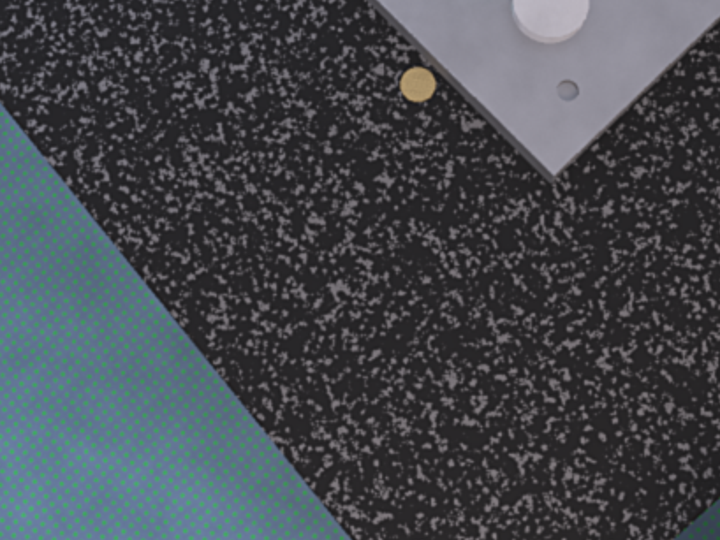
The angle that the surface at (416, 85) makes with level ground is 0 degrees.
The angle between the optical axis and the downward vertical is 8 degrees.
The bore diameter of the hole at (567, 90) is 0.5 in.
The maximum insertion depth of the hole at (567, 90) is 0.2 in.
